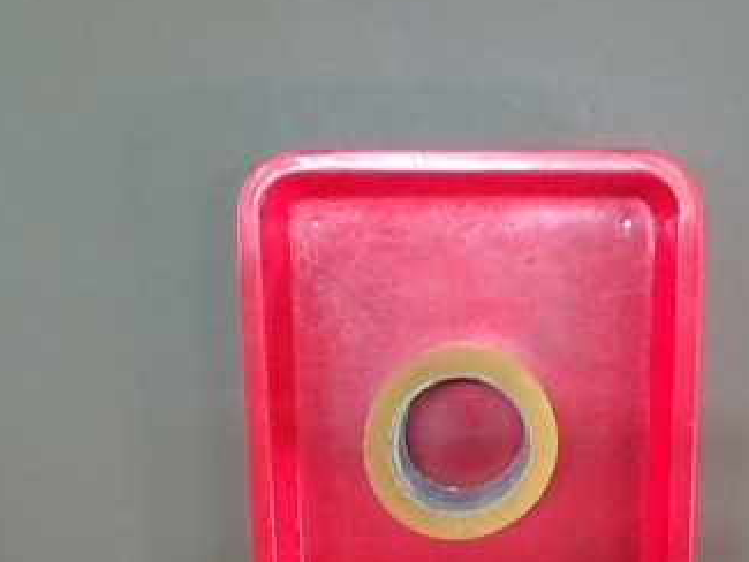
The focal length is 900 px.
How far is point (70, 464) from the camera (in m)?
0.562
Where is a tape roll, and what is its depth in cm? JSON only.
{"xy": [439, 510], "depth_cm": 51.5}
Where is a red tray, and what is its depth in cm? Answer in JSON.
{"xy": [468, 325], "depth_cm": 54.4}
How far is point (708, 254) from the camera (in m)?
0.536
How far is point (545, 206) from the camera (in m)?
0.532
